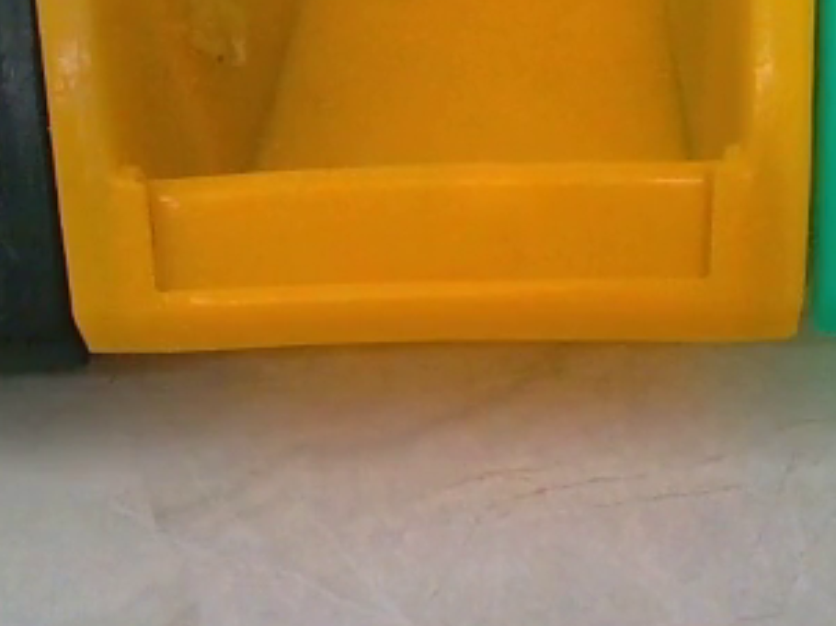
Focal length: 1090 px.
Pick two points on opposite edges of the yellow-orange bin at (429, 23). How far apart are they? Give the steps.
Actual size ≈ 11.9 cm
Edge pixels: (42, 44), (812, 44)
Apparent size = 812 - 42 = 770 px
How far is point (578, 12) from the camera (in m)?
0.281
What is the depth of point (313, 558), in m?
0.187
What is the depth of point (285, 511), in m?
0.194
